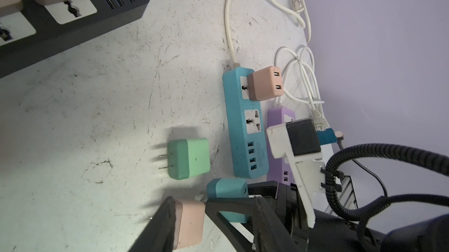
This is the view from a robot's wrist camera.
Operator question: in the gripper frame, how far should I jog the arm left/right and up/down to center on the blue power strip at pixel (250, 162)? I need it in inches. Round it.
The gripper should go 2 inches right and 4 inches down.
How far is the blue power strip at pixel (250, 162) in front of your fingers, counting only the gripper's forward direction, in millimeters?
139 millimeters ahead.
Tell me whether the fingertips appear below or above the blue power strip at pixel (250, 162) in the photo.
The fingertips appear below the blue power strip at pixel (250, 162) in the photo.
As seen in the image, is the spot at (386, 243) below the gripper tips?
Yes.
